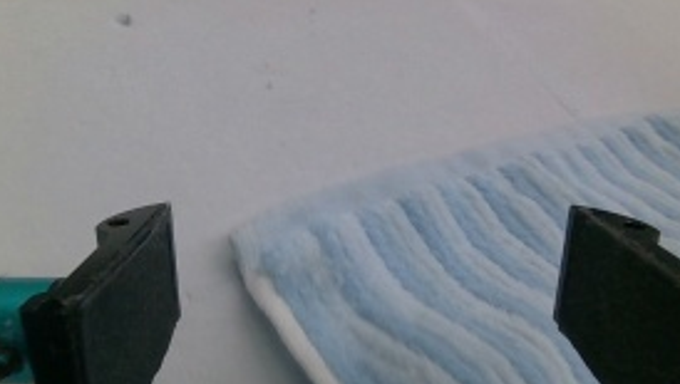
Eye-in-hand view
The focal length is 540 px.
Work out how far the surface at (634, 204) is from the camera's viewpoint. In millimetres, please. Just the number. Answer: 238
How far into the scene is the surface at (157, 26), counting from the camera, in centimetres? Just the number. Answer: 20.4
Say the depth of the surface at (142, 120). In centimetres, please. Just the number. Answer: 17.2
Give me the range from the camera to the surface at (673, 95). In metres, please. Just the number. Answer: 0.327
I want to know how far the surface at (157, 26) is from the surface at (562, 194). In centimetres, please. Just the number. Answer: 17.4
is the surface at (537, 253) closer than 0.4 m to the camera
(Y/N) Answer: Y
